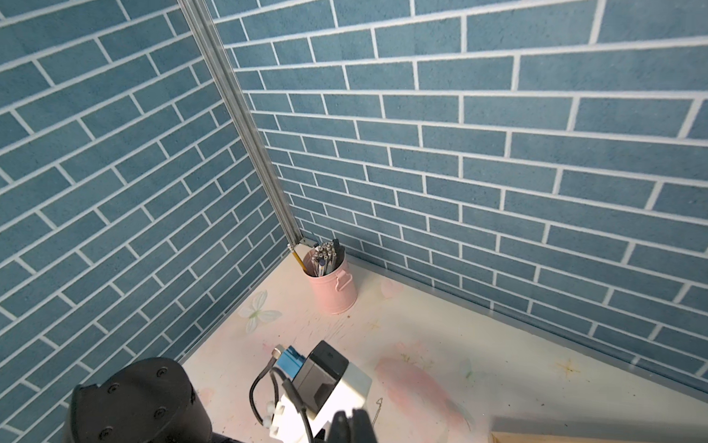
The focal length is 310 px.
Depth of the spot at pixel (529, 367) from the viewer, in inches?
The spot at pixel (529, 367) sits about 20.2 in away.
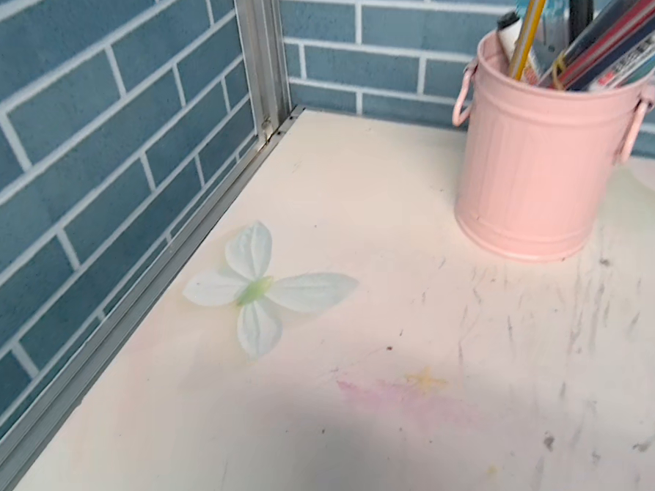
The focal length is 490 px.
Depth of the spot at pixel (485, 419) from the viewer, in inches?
The spot at pixel (485, 419) sits about 10.5 in away.
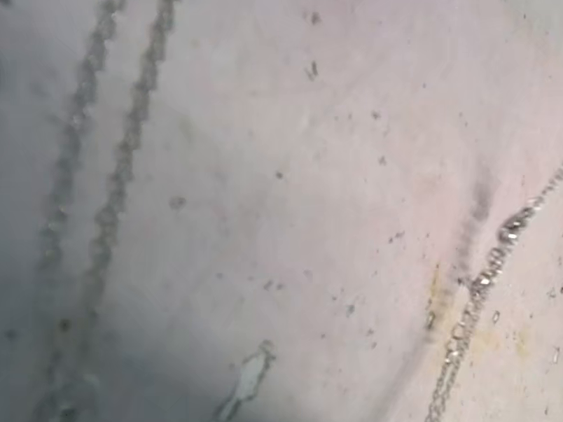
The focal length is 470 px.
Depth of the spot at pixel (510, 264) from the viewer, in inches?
The spot at pixel (510, 264) sits about 4.6 in away.
